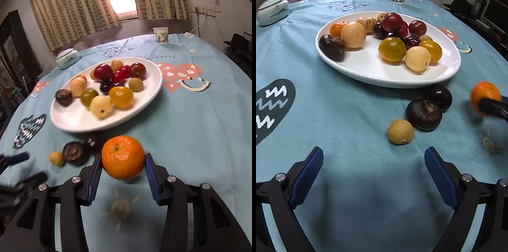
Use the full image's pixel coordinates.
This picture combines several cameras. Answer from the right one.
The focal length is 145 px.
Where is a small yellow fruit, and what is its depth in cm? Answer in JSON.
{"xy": [400, 131], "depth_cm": 13.5}
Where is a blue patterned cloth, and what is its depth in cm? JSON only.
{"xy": [326, 124], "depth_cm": 15.4}
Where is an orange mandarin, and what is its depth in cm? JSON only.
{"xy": [484, 90], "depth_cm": 13.4}
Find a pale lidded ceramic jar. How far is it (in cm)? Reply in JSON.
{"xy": [272, 11], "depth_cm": 31.8}
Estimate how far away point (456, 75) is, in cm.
22.5
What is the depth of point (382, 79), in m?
0.15
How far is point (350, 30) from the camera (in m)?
0.20
